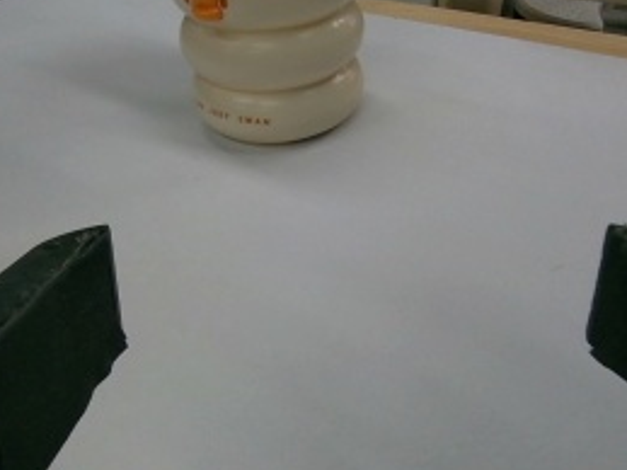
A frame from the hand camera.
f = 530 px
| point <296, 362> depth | 0.188 m. |
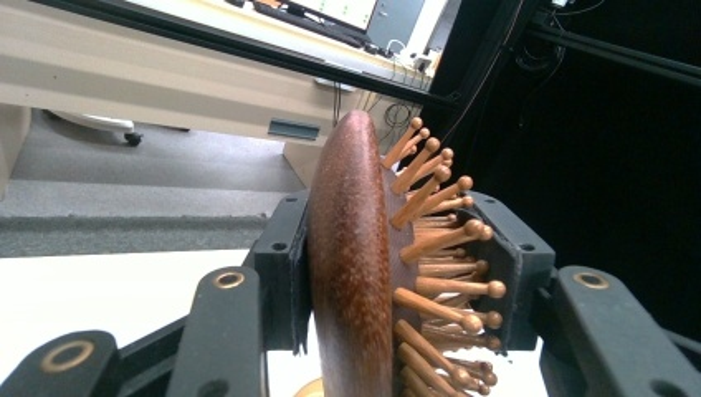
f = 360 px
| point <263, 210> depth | 1.569 m. |
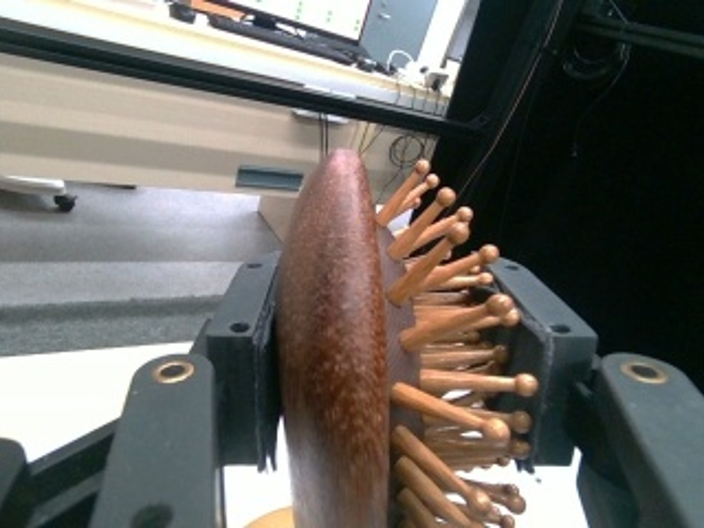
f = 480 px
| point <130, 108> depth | 1.143 m. |
